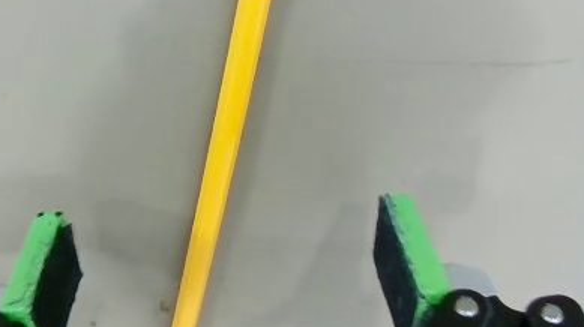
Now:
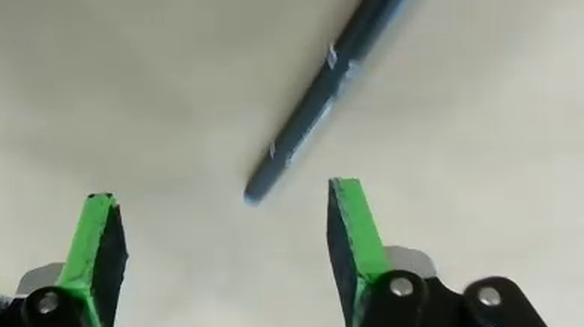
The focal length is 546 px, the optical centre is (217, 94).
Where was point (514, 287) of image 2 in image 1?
on the gripper
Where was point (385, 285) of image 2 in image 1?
on the gripper
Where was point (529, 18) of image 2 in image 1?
out of view
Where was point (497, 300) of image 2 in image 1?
on the gripper
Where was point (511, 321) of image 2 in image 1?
on the gripper
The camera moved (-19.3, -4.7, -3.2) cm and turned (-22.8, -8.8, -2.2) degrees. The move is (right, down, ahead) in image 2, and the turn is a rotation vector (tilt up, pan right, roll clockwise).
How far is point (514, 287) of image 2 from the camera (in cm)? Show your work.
Same point in image 1: it moves with the camera, so can't triangulate
Depth ≈ 9.2 cm
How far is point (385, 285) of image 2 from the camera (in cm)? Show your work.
Same point in image 1: it moves with the camera, so can't triangulate
Depth ≈ 9.8 cm
